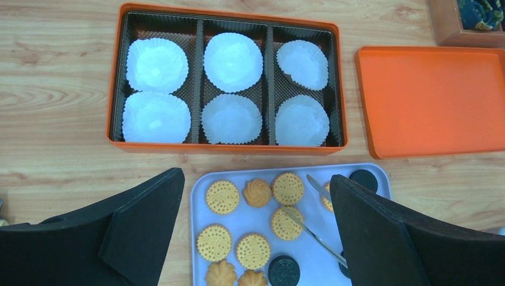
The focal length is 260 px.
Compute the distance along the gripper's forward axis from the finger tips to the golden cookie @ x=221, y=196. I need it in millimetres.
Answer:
95mm forward.
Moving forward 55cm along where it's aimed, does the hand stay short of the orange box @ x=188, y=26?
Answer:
no
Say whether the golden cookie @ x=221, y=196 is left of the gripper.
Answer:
yes
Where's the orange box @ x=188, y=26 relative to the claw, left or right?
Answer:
Looks like left.
